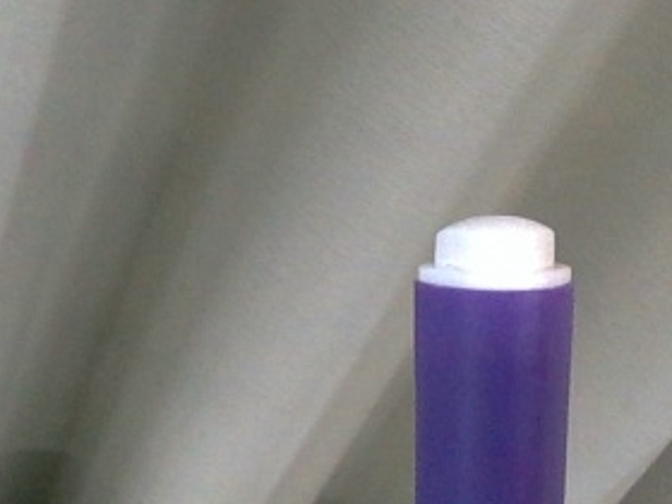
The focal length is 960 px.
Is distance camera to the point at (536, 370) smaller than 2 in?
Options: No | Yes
No
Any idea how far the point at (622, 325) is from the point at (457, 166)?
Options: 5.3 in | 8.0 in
5.3 in
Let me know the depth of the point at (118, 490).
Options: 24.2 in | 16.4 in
16.4 in
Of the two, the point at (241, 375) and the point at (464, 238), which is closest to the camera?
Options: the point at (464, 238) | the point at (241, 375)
the point at (464, 238)
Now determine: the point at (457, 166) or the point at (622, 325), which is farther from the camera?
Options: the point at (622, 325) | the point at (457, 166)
the point at (622, 325)
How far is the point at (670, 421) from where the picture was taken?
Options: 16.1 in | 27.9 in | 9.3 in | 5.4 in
16.1 in
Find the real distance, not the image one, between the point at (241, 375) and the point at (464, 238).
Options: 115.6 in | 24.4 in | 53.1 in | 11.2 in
11.2 in
